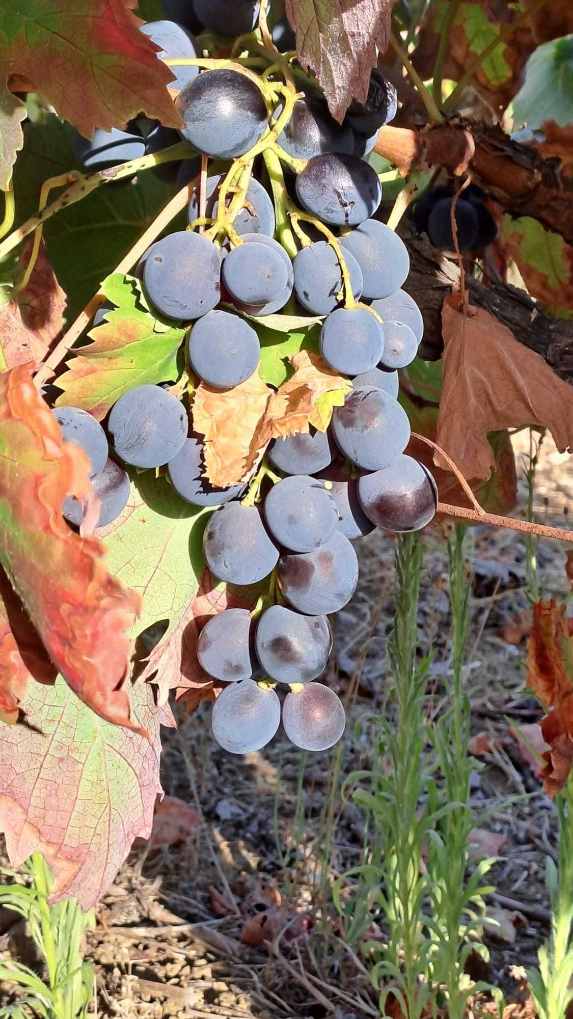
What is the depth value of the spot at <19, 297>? About 27.7 centimetres
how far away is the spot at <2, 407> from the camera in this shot About 22.7 centimetres
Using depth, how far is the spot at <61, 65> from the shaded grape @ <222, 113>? About 3.2 centimetres
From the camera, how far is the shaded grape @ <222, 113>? About 25.4 centimetres
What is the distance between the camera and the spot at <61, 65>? About 25.8 centimetres
